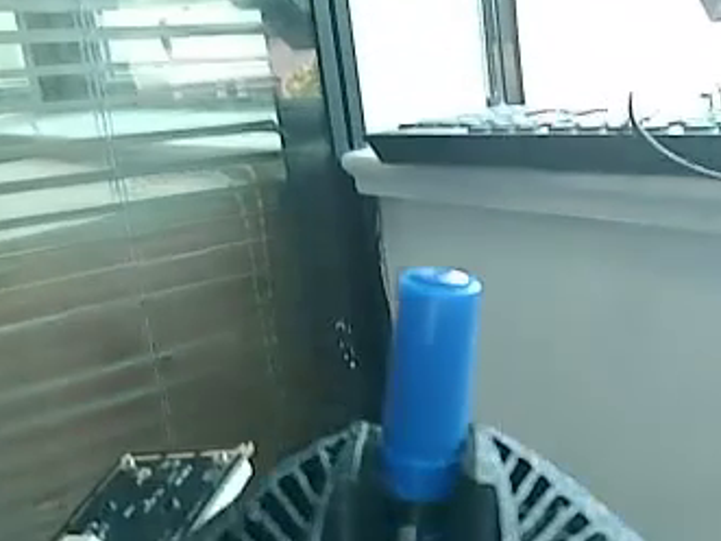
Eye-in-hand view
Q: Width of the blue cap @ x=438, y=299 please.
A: That'd be about 1.0 cm.
